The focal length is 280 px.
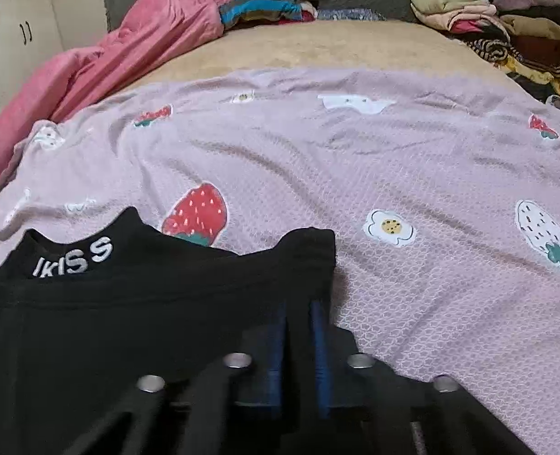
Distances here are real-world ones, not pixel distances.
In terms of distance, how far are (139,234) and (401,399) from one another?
18.1 centimetres

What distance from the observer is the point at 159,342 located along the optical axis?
0.423ft

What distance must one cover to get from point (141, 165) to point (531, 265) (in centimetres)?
36.1

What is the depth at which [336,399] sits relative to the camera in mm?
60

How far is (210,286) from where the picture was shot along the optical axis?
14.6 cm

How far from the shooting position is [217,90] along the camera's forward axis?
1.294 feet

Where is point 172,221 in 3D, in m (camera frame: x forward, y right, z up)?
(0.204, -0.083, 0.005)

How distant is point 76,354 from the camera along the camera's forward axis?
0.124m

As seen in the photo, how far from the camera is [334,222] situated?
0.595 feet

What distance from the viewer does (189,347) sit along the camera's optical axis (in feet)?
0.414

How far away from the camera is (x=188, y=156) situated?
0.261 meters

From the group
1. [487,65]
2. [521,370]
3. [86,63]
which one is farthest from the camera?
[86,63]

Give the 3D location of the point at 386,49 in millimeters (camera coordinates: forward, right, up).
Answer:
(613, 280, 493)

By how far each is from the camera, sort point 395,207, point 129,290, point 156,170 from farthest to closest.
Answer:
point 156,170 > point 395,207 > point 129,290

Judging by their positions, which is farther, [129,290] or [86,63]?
[86,63]

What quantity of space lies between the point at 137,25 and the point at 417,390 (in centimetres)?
131.2

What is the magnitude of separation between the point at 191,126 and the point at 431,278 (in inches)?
11.90

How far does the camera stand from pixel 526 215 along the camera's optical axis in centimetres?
16.5

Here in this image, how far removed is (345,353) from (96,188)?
0.955ft

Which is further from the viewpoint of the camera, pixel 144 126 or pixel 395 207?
pixel 144 126

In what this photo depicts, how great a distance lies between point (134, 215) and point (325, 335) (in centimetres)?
16.6

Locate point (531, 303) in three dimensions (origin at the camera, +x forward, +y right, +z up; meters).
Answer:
(0.117, 0.156, -0.046)

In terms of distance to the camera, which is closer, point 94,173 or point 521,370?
point 521,370
